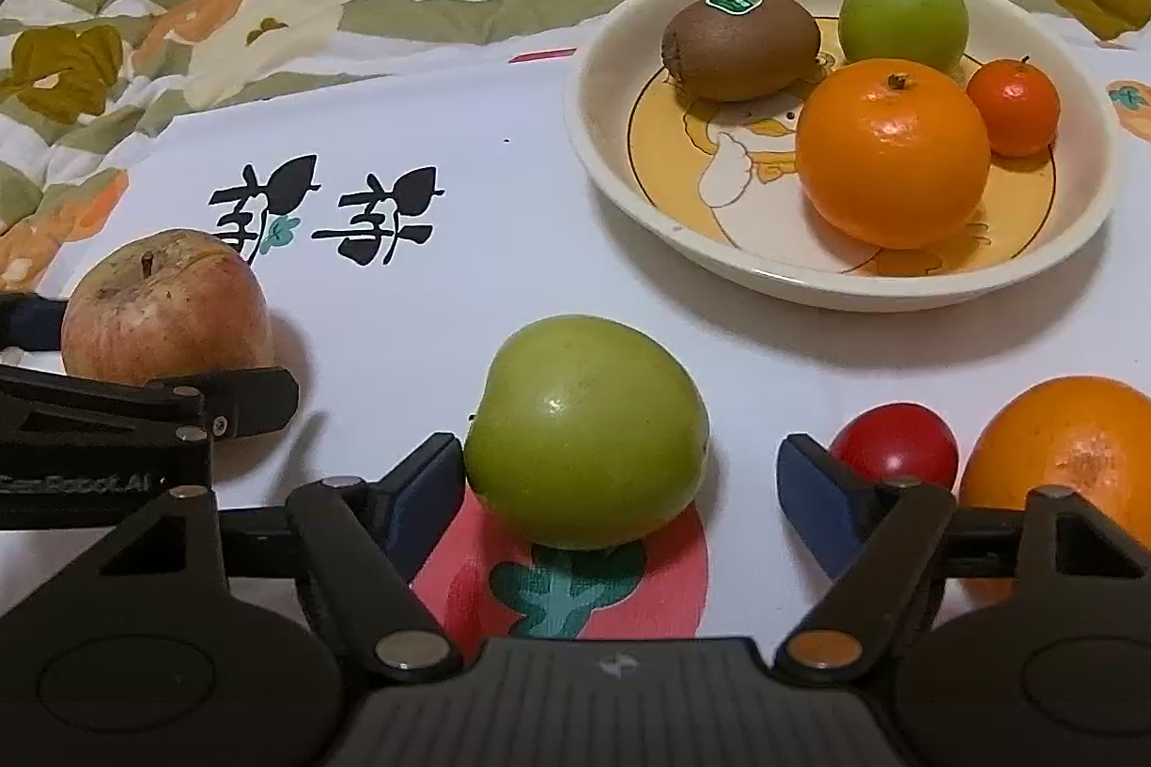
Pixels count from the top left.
### If a background remover erased everything farther away than the nearer of the kiwi at x=738, y=44 and the small green fruit at x=586, y=447, would the kiwi at x=738, y=44 be erased?
yes

### Would a line sliding down from the top of the photo reach the kiwi at x=738, y=44 before the small green fruit at x=586, y=447?
yes

### If the image is covered over from the bottom upward, is the small green fruit at x=586, y=447 hidden before the kiwi at x=738, y=44?
yes

